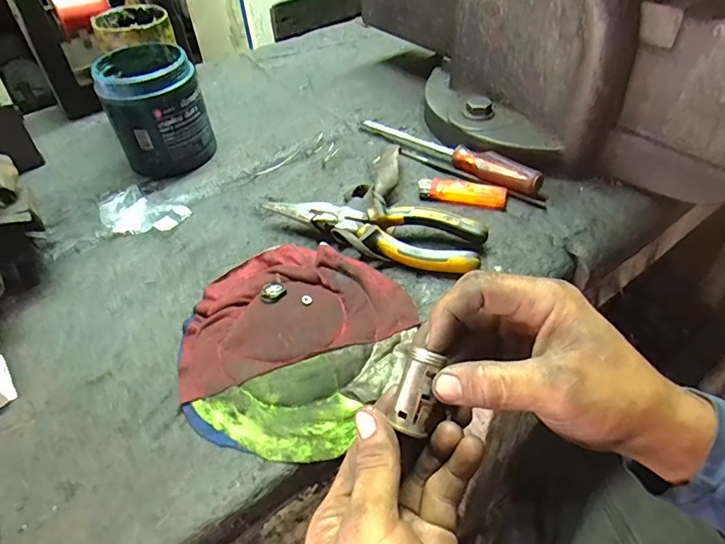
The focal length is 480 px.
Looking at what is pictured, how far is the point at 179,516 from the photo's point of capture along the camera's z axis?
0.27 meters

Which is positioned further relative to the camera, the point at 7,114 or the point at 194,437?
the point at 7,114

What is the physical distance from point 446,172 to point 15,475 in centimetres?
41.5

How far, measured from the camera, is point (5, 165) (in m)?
0.37

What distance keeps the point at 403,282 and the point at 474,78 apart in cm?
26.5

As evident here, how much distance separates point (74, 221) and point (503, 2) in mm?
446

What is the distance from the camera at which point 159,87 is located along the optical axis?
1.438 ft

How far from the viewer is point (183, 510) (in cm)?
27.0

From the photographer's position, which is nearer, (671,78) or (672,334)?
(671,78)

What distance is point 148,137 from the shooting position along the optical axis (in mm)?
460

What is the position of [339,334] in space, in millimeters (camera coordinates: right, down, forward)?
(-17, 44, 335)

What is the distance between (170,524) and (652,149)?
0.45 m

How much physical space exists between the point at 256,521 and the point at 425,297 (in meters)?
0.19

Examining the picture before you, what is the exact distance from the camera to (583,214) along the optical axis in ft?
1.38

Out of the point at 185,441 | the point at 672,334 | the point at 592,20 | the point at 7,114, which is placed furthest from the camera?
the point at 672,334

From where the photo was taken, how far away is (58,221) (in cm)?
44.8

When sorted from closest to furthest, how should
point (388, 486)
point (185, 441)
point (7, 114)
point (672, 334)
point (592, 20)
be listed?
point (388, 486) < point (185, 441) < point (592, 20) < point (7, 114) < point (672, 334)

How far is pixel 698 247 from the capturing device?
40.88 inches

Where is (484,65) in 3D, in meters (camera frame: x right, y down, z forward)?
(0.125, -0.211, 0.486)

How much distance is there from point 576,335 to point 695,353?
1.18 meters

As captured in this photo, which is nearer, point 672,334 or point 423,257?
point 423,257

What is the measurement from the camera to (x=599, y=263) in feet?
1.29

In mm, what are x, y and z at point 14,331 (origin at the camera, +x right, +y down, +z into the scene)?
(-265, 45, 362)
